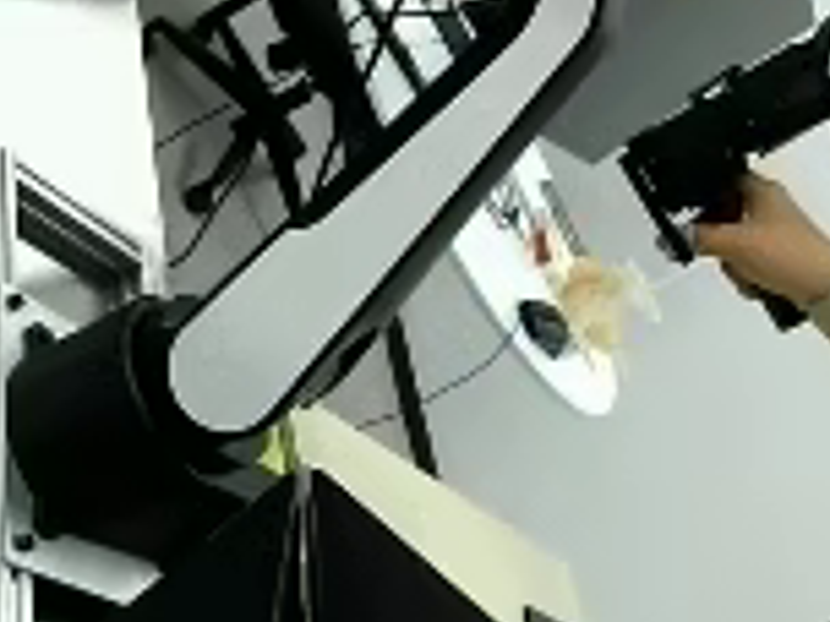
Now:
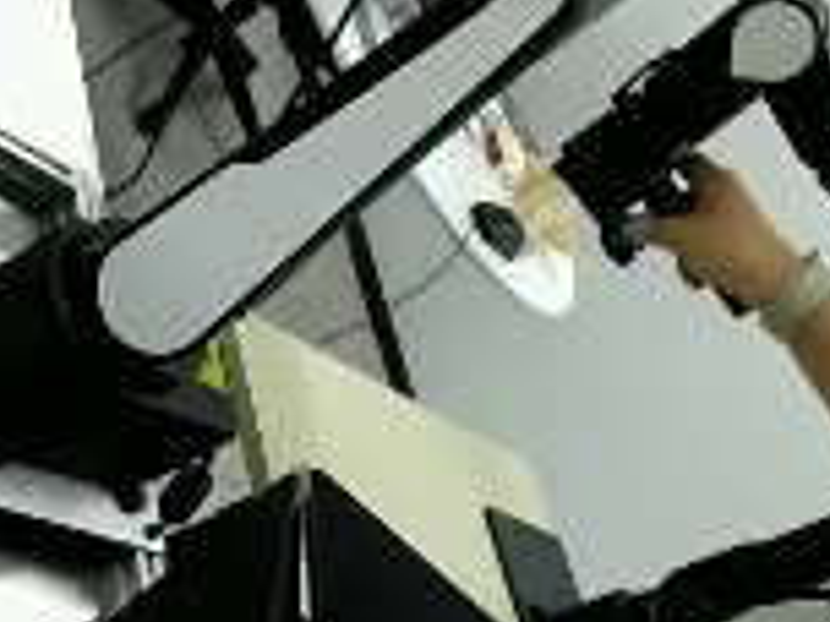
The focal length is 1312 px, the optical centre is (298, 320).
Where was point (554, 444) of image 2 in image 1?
[585, 548]
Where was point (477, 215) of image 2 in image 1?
[523, 312]
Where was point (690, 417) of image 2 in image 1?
[725, 530]
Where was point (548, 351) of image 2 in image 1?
[584, 454]
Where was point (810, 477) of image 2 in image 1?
out of view
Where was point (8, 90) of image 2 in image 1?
[81, 163]
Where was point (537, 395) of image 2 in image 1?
[570, 497]
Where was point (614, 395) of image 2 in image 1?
[648, 502]
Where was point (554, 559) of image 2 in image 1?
out of view
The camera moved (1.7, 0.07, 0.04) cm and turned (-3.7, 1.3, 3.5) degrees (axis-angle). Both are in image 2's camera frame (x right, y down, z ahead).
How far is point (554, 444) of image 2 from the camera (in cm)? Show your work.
Same point in image 1: (585, 548)
Lens distortion: small
Corrected for the turn = (585, 548) rotated by (3.7, -1.3, -3.5) degrees = (562, 444)
Shift in x = 562 − 554 = 8 px, too small to triangulate
Depth ≈ 294.1 cm
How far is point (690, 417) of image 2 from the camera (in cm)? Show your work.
Same point in image 1: (725, 530)
Lens distortion: small
Corrected for the turn = (725, 530) rotated by (3.7, -1.3, -3.5) degrees = (699, 418)
Shift in x = 699 − 690 = 9 px, too small to triangulate
Depth ≈ 279.2 cm
